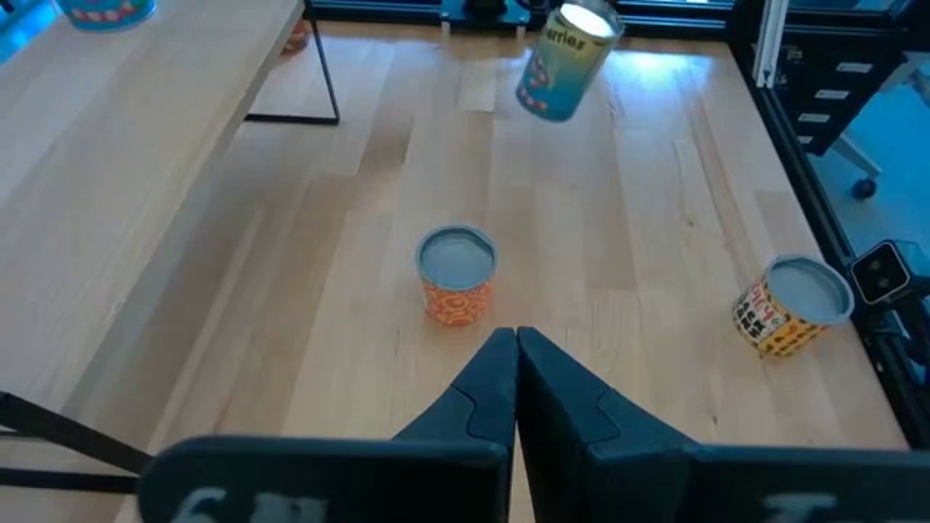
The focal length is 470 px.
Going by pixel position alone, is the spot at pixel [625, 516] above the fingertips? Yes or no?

No.

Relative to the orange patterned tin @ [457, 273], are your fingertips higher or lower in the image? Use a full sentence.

The fingertips are lower in the image.

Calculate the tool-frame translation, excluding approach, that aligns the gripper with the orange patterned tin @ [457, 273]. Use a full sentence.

In the end effector's frame, pointing the fingers straight at the orange patterned tin @ [457, 273] calls for a shift of 2.1 centimeters left and 7.9 centimeters down.

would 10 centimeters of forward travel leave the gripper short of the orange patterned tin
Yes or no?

yes

